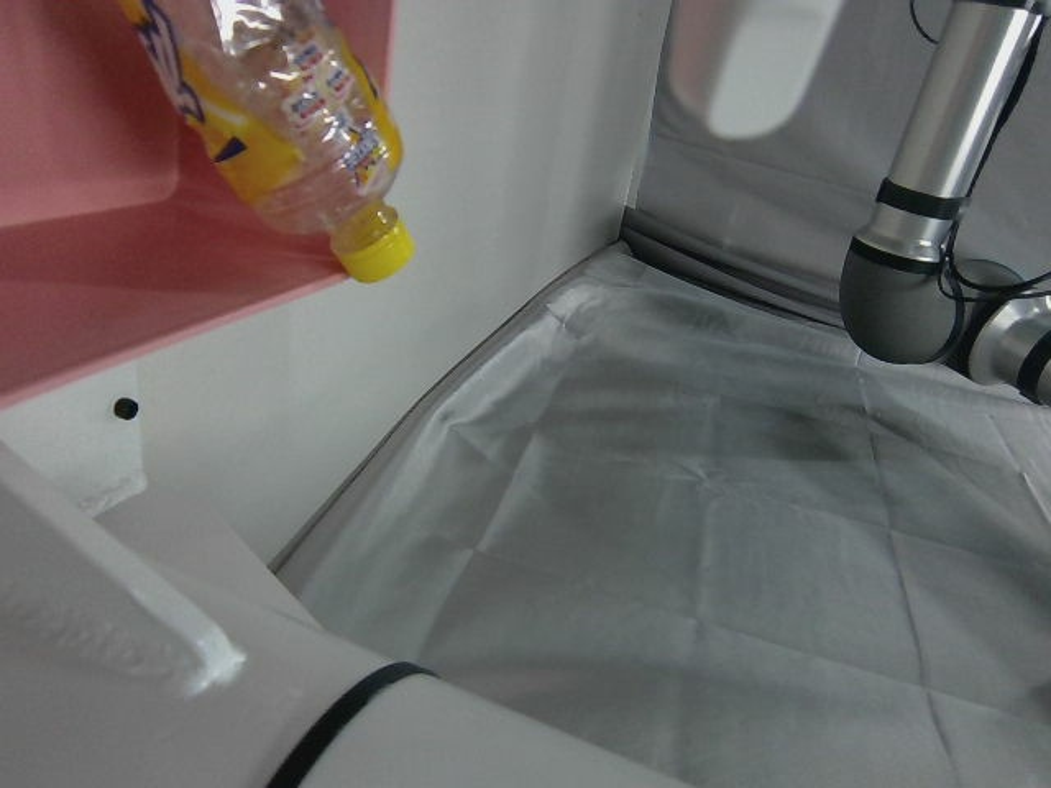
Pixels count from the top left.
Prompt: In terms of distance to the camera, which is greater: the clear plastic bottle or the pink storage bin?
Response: The pink storage bin

